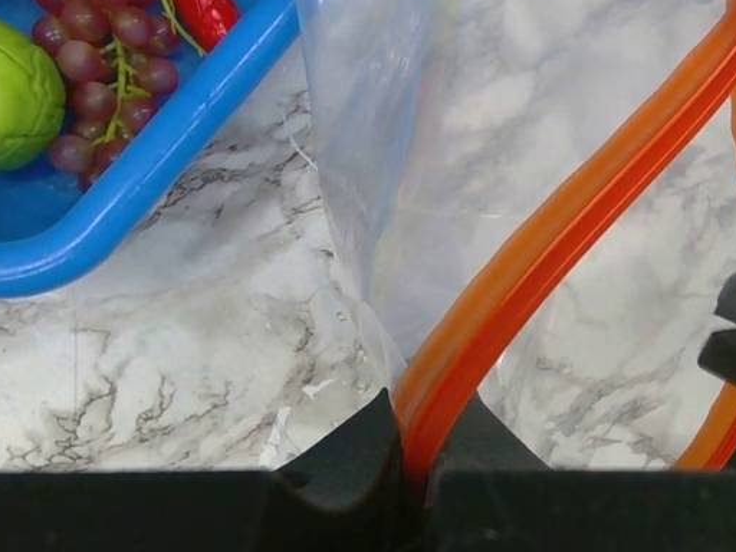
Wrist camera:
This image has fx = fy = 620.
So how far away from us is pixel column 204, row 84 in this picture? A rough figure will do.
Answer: The depth is 23 centimeters.
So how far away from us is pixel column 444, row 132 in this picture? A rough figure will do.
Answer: The depth is 38 centimeters.
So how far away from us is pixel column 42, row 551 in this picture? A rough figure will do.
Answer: The depth is 3 centimeters.
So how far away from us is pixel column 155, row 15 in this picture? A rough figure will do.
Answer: The depth is 32 centimeters.
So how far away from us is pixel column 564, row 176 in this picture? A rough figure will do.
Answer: The depth is 40 centimeters.
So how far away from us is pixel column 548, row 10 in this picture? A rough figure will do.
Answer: The depth is 40 centimeters.
